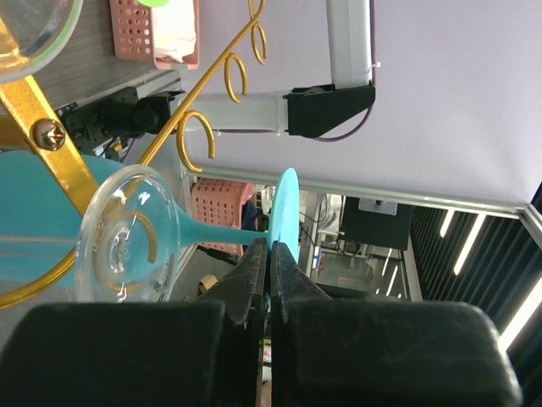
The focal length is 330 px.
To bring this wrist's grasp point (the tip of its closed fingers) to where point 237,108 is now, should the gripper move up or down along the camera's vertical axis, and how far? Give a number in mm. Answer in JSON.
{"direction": "up", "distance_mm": 168}

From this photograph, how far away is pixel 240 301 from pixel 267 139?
2.793ft

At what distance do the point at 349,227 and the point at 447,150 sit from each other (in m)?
0.374

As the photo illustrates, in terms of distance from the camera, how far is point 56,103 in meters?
0.497

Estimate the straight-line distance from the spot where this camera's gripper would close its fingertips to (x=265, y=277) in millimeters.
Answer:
48

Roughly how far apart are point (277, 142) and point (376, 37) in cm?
34.4

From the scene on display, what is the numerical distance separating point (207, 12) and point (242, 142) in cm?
32.3

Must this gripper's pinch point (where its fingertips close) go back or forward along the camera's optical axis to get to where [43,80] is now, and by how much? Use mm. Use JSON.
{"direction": "forward", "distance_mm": 320}

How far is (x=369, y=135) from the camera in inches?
32.93

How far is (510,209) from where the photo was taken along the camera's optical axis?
33.01 inches

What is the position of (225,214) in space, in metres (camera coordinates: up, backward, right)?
(-0.031, -1.028, -0.140)

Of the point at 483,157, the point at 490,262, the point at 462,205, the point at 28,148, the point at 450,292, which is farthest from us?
the point at 450,292

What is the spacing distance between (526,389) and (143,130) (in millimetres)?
3385

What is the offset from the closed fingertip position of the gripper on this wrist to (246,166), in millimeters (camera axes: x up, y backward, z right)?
(128, -813, -68)

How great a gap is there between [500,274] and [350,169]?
3.115m

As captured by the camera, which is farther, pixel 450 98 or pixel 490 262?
pixel 490 262

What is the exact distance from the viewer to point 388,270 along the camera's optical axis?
15.863 ft

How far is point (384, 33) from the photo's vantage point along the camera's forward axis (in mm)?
709

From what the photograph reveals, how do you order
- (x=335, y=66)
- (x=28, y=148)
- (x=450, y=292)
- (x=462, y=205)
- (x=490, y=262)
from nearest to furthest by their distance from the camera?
(x=28, y=148), (x=335, y=66), (x=462, y=205), (x=490, y=262), (x=450, y=292)

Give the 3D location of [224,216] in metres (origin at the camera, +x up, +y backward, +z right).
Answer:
(-0.036, -1.031, -0.143)

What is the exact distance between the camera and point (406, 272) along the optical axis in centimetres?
477.4

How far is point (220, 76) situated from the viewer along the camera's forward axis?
83.5 cm

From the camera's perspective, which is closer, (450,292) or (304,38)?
(304,38)

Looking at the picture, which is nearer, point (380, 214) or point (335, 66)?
point (335, 66)

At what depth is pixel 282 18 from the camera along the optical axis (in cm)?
73.8

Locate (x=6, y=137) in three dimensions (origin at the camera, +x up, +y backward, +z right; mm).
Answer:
(20, -96, -77)

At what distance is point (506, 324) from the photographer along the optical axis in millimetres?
2946
